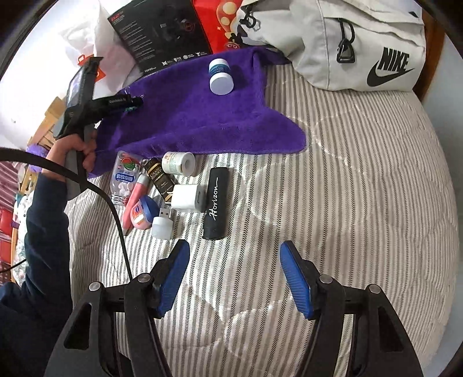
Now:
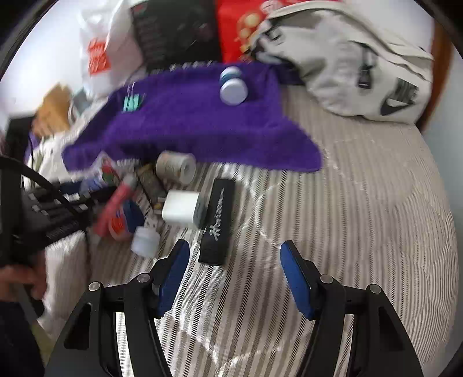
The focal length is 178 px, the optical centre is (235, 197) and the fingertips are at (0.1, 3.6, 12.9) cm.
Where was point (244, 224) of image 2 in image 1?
[237, 204]
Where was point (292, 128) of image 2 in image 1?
[274, 116]
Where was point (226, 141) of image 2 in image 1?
[217, 135]
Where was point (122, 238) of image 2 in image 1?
[143, 227]
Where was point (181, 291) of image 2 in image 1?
[191, 263]
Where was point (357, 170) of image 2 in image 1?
[342, 146]
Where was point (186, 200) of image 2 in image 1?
[188, 192]
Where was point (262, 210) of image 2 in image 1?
[252, 191]
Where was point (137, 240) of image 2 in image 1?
[155, 228]
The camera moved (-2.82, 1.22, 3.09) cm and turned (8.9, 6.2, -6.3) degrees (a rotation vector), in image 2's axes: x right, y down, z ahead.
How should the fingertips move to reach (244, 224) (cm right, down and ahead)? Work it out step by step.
In image 1: (237, 204)
Lens distortion: small
With the camera's turn undone = (237, 204) rotated by (-8.9, -6.2, 6.3) degrees = (215, 231)
Shift in x = 215 - 244 = -29 px
Pixels from centre = 215 - 235 = -20 px
Depth = (focal length * move right - pixels from centre * move ahead) / shift = (178 * (-2.82) - (-20) * 3.09) / (-29) = (-501.96 - (-61.8)) / (-29) = -440.16 / (-29) = 15.2 cm
Right of the camera = (x - centre x) * depth / focal length = (244 - 235) * 15.2 / 178 = 0.8 cm
Down from the camera = (y - centre y) * depth / focal length = (224 - 197) * 15.2 / 178 = 2.3 cm
Offset = (right, down, depth) - fingertips = (0.8, 2.3, 15.2) - (0.1, 3.6, 12.9) = (0.7, -1.3, 2.3) cm
Between the fingers? no
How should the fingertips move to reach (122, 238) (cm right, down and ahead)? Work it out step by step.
In image 1: (143, 227)
Lens distortion: too large to triangulate
Estimated depth ≈ 14.3 cm
Right of the camera ≈ -10.8 cm
Down from the camera ≈ 3.9 cm
Offset = (right, down, depth) - fingertips = (-10.8, 3.9, 14.3) - (0.1, 3.6, 12.9) = (-10.9, 0.3, 1.4) cm
Between the fingers? no
